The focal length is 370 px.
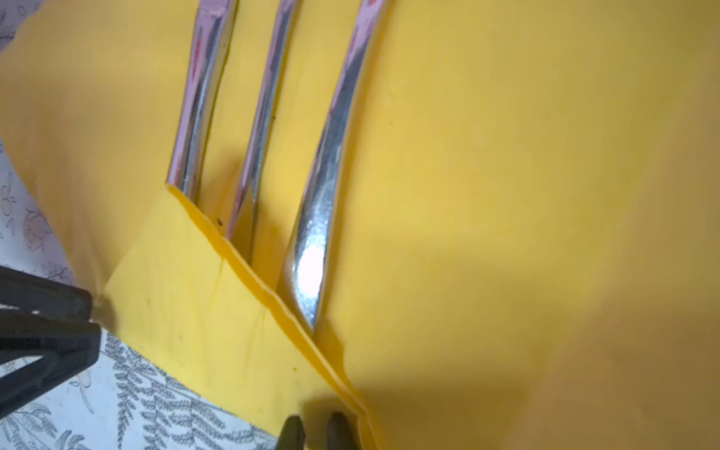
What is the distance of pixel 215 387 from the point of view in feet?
0.340

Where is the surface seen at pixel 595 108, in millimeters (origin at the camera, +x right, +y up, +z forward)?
(41, 19, 71)

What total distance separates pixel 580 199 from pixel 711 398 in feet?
0.122

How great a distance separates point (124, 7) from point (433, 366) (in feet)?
0.457

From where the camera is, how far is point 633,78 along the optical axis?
0.069 m

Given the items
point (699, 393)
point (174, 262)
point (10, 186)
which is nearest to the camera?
point (699, 393)

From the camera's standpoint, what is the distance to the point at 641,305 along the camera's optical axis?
0.070m

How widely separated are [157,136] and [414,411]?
10.6cm

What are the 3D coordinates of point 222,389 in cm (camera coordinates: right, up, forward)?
(-4.0, -4.5, 10.2)

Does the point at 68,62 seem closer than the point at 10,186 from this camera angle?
Yes

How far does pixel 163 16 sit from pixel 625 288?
0.442 feet

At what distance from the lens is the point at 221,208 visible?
10.5 centimetres

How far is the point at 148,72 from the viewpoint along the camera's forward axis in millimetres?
113

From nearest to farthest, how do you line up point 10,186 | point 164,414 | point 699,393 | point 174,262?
point 699,393 → point 174,262 → point 164,414 → point 10,186

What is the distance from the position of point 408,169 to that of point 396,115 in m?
0.012

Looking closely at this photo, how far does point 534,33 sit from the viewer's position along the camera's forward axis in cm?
7.4

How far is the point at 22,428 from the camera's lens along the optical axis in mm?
160

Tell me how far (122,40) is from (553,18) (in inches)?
4.94

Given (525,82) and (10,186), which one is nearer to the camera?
(525,82)

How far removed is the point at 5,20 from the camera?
0.147m

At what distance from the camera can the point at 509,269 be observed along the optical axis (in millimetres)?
76

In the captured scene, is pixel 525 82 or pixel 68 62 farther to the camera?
pixel 68 62

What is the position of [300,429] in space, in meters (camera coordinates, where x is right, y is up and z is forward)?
(-0.015, -0.046, 0.086)
